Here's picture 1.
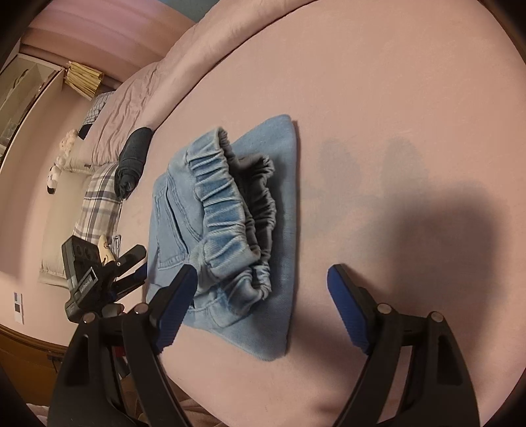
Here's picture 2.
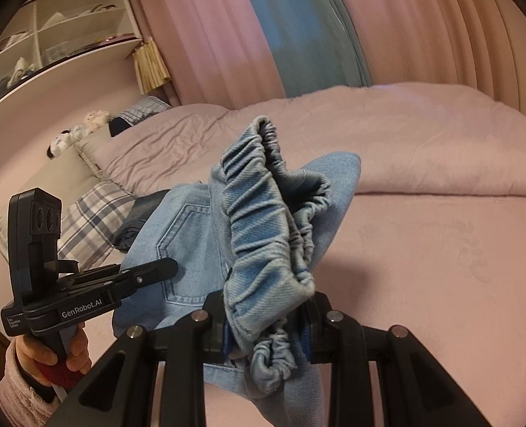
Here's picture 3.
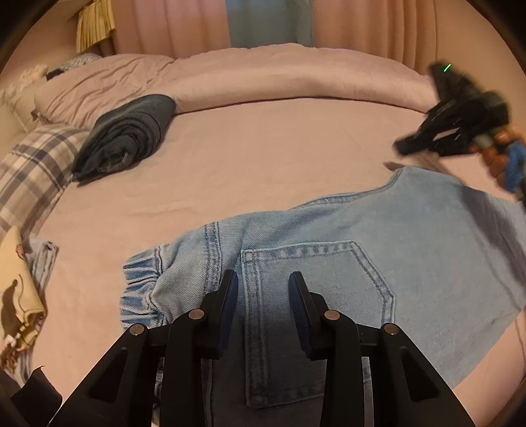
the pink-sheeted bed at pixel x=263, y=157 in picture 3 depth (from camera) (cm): 23.5
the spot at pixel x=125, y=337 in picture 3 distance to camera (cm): 5.5
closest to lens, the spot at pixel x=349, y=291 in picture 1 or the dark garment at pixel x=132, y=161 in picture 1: spot at pixel x=349, y=291 in picture 1
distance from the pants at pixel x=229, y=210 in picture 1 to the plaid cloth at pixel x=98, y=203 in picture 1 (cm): 81.0
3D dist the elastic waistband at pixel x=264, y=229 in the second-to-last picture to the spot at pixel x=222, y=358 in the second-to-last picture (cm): 5.1
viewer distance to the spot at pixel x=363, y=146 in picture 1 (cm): 11.5
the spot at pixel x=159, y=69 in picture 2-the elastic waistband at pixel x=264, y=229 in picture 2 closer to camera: elastic waistband at pixel x=264, y=229 in picture 2
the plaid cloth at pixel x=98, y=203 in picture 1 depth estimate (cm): 60.9
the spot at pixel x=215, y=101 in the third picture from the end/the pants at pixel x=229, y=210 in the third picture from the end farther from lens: spot at pixel x=215, y=101 in the third picture from the end
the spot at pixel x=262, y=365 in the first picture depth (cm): 12.1
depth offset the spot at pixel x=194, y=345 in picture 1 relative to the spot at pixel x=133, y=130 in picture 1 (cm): -43.2
